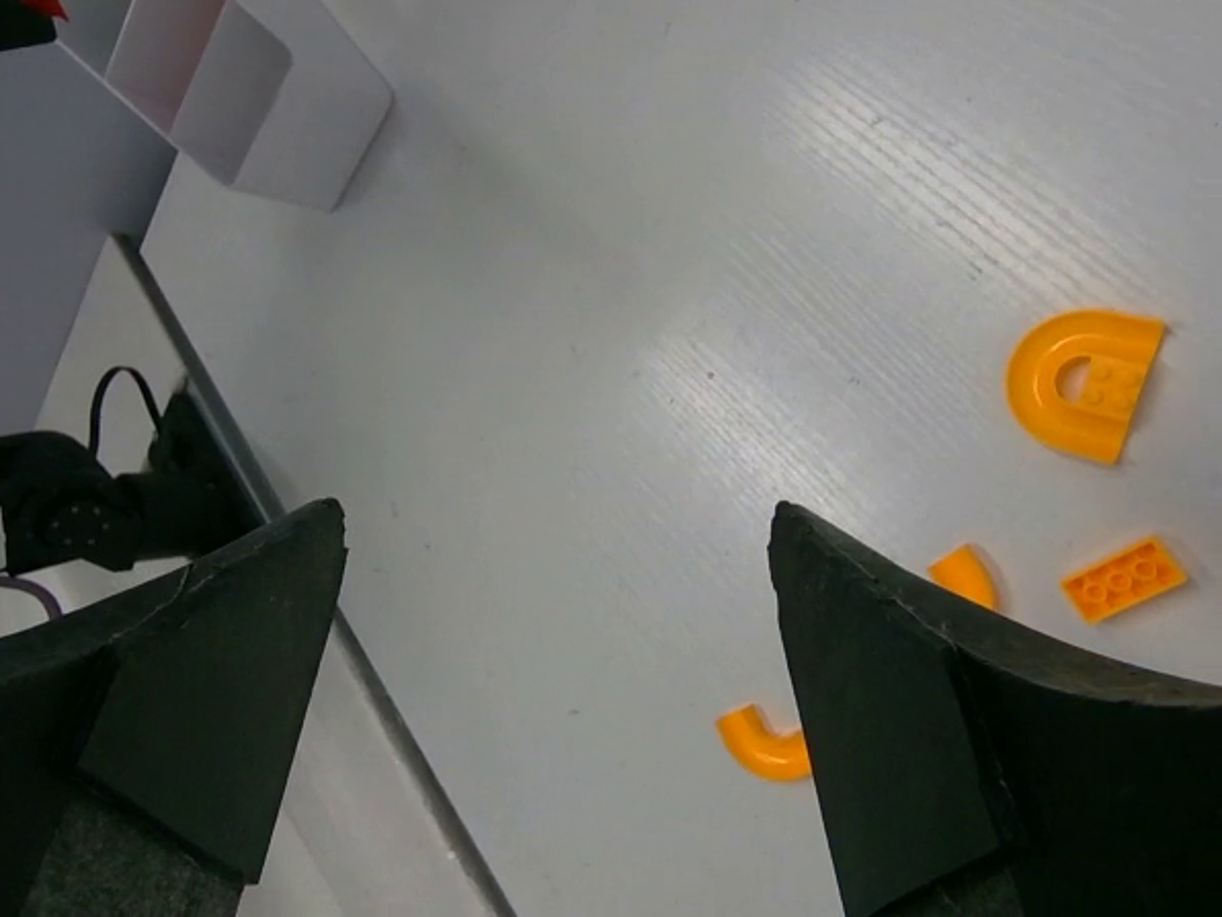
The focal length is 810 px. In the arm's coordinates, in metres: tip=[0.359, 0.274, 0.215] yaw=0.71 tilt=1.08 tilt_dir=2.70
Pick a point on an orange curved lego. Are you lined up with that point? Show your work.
Orange curved lego: pixel (1087, 425)
Going straight down, the gripper lands at: (888, 493)
Offset right in the image ≈ 0.066 m
Offset up in the image ≈ 0.023 m
Image right, in the arm's axes = (cos(yaw), sin(yaw)) = (cos(0.71), sin(0.71)) = (0.758, 0.652)
Image up, in the arm's axes = (-sin(yaw), cos(yaw)) = (-0.652, 0.758)
Move = offset right × image right + offset up × image up = 0.066 × (0.758, 0.652) + 0.023 × (-0.652, 0.758) = (0.035, 0.060) m
New position = tip + move = (0.359, 0.274) + (0.035, 0.060) = (0.394, 0.334) m
Length of the move = √(0.035² + 0.060²) = 0.069 m
Lined up (within 0.02 m)? 0.069 ≥ 0.02, so no
